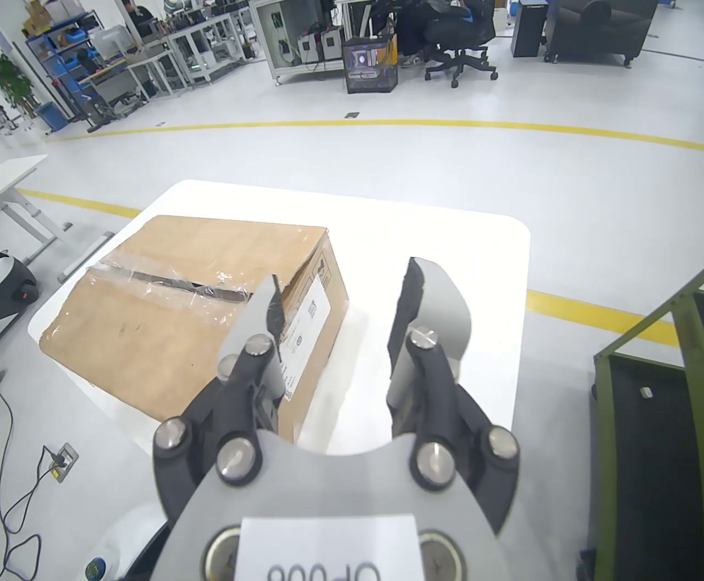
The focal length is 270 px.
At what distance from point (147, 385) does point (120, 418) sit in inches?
10.55

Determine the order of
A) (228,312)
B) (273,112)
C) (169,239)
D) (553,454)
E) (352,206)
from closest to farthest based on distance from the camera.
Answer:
(228,312) < (169,239) < (352,206) < (553,454) < (273,112)

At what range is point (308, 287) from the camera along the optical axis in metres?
0.30

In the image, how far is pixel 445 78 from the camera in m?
2.47

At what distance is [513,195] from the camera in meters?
1.40

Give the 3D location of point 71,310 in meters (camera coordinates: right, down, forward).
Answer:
(-0.336, 0.042, 0.303)

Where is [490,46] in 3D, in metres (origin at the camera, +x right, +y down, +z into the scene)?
(1.684, -2.674, 2.891)

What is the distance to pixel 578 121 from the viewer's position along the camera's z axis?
1.71m

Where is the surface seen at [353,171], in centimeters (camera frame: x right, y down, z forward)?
(5.1, -70.7, 179.2)

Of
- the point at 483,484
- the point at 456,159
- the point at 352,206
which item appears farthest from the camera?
the point at 456,159

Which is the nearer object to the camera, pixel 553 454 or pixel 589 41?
pixel 553 454

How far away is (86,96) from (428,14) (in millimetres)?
4856

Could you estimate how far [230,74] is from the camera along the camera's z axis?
405.9cm

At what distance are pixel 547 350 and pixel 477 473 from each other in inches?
43.88

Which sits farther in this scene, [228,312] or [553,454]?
[553,454]

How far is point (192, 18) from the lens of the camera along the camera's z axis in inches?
135.88

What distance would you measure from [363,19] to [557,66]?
1.90 metres

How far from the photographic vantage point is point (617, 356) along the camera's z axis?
72.6 centimetres

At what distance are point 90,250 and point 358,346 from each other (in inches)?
91.45

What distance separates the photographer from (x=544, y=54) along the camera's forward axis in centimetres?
249.8

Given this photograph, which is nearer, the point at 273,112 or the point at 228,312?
the point at 228,312

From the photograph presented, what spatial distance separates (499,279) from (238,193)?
0.67 m

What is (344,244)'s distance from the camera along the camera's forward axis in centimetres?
52.9
